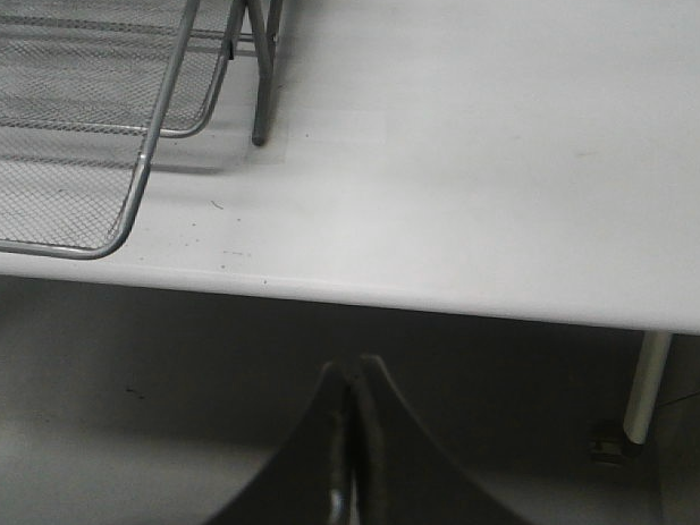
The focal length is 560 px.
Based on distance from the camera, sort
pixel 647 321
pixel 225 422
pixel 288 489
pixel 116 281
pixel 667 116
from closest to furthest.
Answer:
pixel 288 489
pixel 647 321
pixel 116 281
pixel 667 116
pixel 225 422

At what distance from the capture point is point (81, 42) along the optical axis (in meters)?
0.46

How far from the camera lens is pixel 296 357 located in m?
1.13

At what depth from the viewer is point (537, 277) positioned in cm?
37.8

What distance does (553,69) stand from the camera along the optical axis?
0.45 meters

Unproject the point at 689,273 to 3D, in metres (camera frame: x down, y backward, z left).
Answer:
(0.007, -0.376, -0.225)

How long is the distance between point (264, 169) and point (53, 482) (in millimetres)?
945

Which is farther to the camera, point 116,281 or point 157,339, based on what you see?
point 157,339

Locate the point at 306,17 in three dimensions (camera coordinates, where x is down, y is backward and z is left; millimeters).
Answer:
(-210, -476, 37)

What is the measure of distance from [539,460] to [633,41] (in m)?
0.81

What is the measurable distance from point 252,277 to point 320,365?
2.510 ft

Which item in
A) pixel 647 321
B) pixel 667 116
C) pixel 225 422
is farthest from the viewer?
pixel 225 422

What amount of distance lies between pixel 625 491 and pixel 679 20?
0.85 m

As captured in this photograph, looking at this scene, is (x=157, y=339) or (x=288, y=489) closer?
(x=288, y=489)

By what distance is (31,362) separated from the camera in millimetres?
1159

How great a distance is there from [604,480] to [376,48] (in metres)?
0.91

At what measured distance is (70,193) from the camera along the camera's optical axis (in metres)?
0.42

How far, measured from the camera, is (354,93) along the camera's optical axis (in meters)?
0.44

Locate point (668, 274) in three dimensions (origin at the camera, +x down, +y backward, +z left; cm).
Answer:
(0.8, -37.6, -21.2)

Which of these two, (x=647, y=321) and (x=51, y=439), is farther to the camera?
(x=51, y=439)

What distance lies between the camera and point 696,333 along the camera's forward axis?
0.37 meters

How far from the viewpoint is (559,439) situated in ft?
3.46

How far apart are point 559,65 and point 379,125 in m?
0.15
